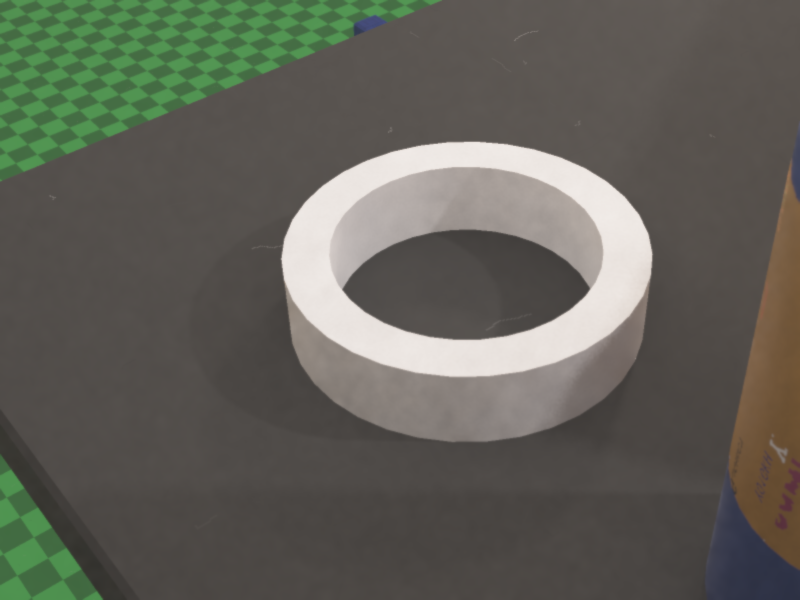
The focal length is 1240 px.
deeper object, the spot at pixel (752, 439) vs the spot at pixel (277, 269): The spot at pixel (277, 269).
spatial distance the spot at pixel (277, 269) to the spot at pixel (336, 255): 28 mm.
distance from camera to the spot at pixel (336, 255): 357 mm.
distance from the spot at pixel (205, 251) to the spot at pixel (554, 169): 110 mm.
nearest pick (the spot at pixel (588, 558), the spot at pixel (554, 169)): The spot at pixel (588, 558).
depth reading for the spot at pixel (205, 251): 384 mm.
distance camera to the spot at pixel (792, 454): 227 mm.
